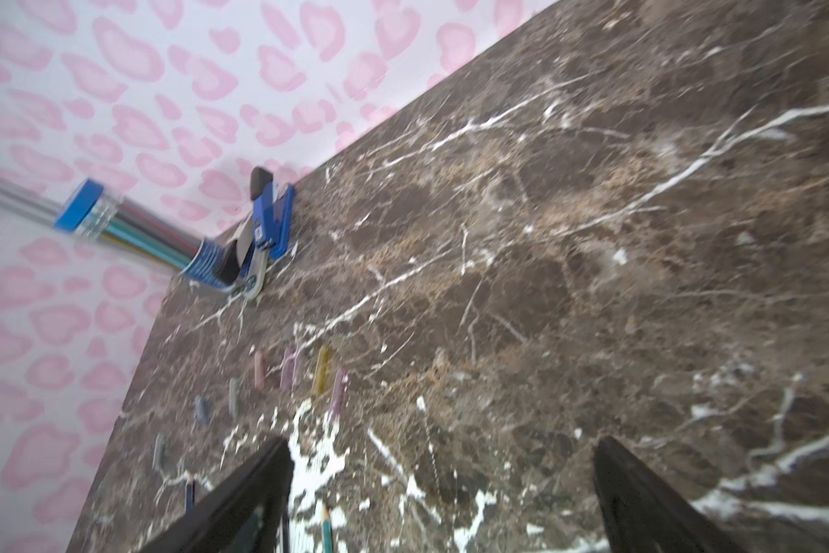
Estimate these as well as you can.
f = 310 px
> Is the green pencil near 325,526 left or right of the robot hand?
Left.
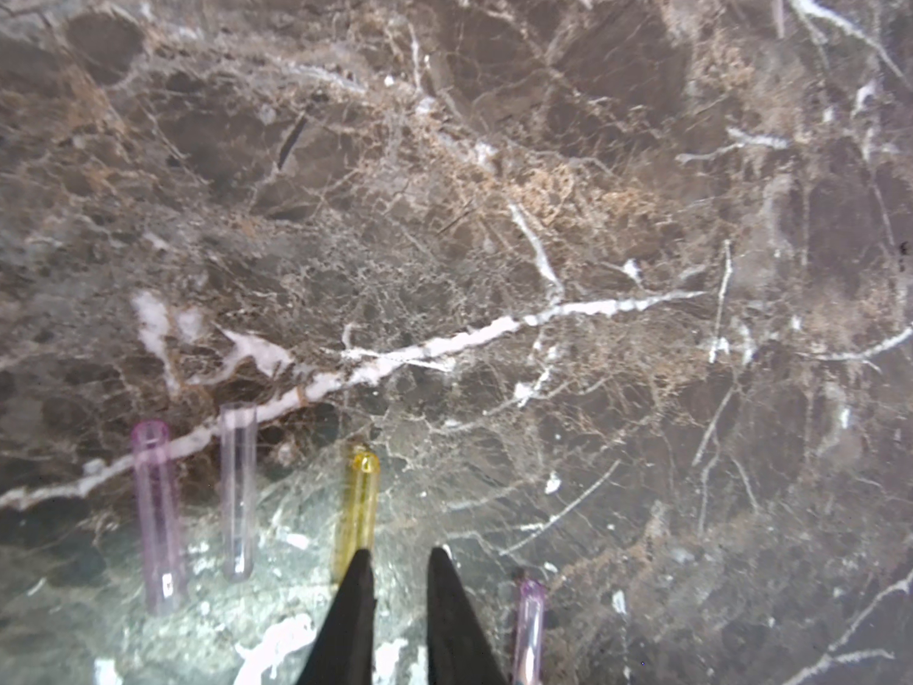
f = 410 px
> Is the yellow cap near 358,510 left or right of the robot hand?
Left.
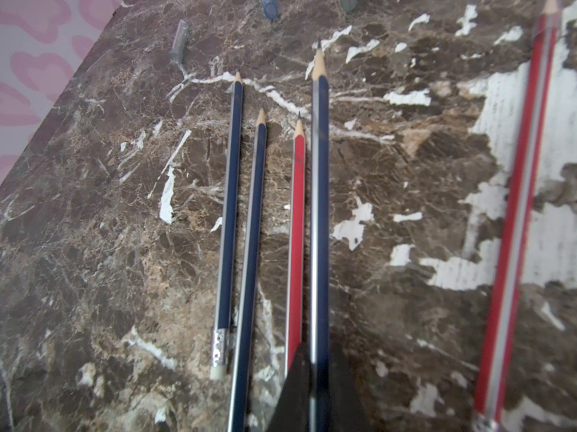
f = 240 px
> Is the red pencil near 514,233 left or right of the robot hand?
Right.
